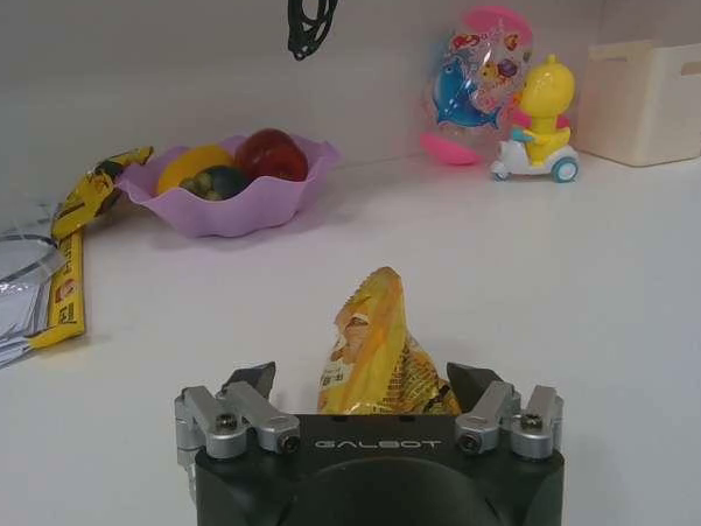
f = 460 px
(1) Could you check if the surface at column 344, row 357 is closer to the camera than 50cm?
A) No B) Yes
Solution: B
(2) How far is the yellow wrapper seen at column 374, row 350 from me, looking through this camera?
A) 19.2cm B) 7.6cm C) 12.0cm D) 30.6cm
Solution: A
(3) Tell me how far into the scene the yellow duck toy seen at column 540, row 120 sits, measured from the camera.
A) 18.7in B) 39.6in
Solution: A
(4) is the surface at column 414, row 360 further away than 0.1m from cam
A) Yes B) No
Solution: A
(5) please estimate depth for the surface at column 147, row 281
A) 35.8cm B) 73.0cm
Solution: A
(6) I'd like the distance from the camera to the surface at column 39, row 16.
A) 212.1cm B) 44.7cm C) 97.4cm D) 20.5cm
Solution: B
